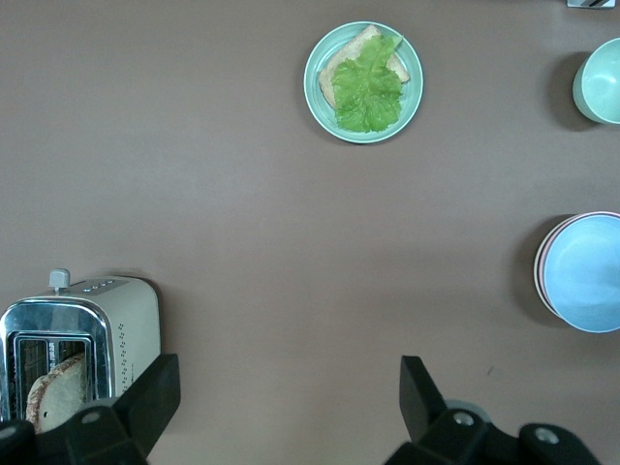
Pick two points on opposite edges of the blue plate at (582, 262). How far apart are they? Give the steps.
Real size ≈ 19.3 cm
Opposite edges: (581, 218), (581, 329)
Apparent size = 329 - 218 = 111 px
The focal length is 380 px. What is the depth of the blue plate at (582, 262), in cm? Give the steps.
Depth = focal length * real size / apparent size = 380 * 19.3 / 111 = 66.1 cm
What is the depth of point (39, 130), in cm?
65.1
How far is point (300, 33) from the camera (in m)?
0.641
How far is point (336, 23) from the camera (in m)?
0.640
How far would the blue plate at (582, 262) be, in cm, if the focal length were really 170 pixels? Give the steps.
Depth = focal length * real size / apparent size = 170 * 19.3 / 111 = 29.6 cm
